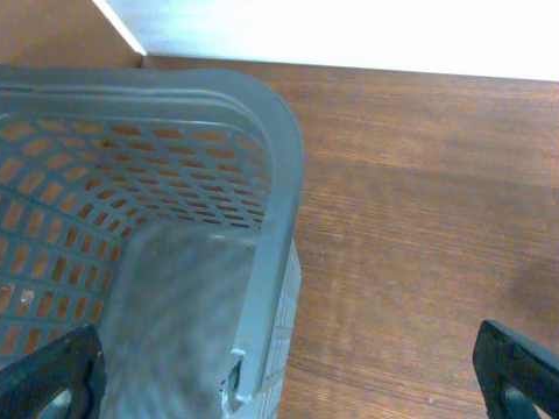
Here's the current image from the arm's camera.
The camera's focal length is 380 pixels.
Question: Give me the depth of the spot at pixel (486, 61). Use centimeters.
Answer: 48.0 cm.

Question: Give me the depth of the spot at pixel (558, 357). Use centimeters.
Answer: 7.4 cm.

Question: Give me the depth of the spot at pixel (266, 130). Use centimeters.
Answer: 20.7 cm.

